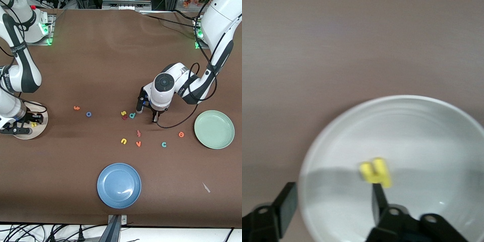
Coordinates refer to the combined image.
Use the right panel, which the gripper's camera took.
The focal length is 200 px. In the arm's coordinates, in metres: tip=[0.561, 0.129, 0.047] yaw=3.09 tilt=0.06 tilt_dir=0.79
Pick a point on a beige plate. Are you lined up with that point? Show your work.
Beige plate: at (336, 136)
Going straight down, the gripper lands at: (339, 171)
Gap right in the picture ≈ -0.001 m
Gap up in the picture ≈ 0.040 m
Picture right, in the arm's axes = (cos(yaw), sin(yaw)) = (cos(3.09), sin(3.09)) = (-0.999, 0.052)
Picture up, in the arm's axes = (-sin(yaw), cos(yaw)) = (-0.052, -0.999)
Move = gap right × picture right + gap up × picture up = -0.001 × (-0.999, 0.052) + 0.040 × (-0.052, -0.999) = (-0.001, -0.040) m
New position = tip + move = (0.561, 0.129) + (-0.001, -0.040) = (0.560, 0.089) m
Distance to move = √((-0.001)² + (-0.040)²) = 0.040 m
Lined up (within 0.02 m)? 0.040 ≥ 0.02, so no
